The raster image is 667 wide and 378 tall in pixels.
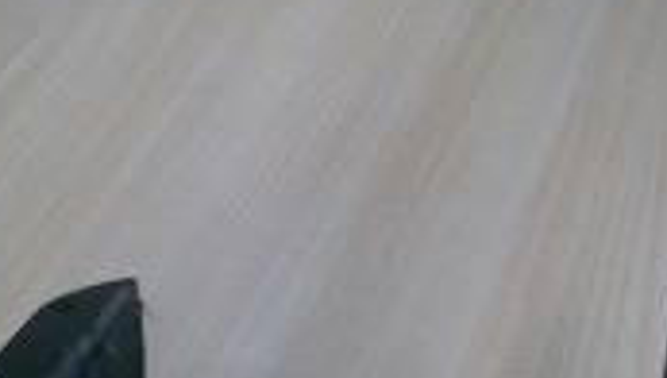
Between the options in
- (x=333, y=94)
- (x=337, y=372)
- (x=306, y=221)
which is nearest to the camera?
(x=337, y=372)

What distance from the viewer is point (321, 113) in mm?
187

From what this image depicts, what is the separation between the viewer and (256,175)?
0.580ft

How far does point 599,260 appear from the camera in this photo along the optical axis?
16.1 cm

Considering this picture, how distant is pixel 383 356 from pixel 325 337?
0.44 inches

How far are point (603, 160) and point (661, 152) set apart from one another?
0.012m

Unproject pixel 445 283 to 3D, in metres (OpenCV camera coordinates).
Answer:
(0.021, 0.018, 0.159)

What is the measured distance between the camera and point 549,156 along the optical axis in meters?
0.178

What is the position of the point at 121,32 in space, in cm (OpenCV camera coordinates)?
(-5.1, -3.7, 20.6)

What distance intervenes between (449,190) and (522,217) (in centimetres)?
1.6

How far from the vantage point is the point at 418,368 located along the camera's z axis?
0.485ft

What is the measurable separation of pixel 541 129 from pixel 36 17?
0.124 m

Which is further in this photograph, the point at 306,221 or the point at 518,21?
the point at 518,21

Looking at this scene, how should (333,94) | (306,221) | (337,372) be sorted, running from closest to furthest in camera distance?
1. (337,372)
2. (306,221)
3. (333,94)

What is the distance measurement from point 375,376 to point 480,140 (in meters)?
0.060

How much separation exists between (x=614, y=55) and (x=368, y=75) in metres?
0.057

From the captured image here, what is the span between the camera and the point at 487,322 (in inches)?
6.04

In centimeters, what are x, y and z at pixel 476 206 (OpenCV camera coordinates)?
(2.9, 0.4, 17.0)

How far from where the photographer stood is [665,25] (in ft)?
0.665

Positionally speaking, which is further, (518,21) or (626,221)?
(518,21)

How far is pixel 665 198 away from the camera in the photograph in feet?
0.558

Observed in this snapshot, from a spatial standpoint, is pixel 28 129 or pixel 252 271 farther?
pixel 28 129

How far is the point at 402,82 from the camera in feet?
0.633
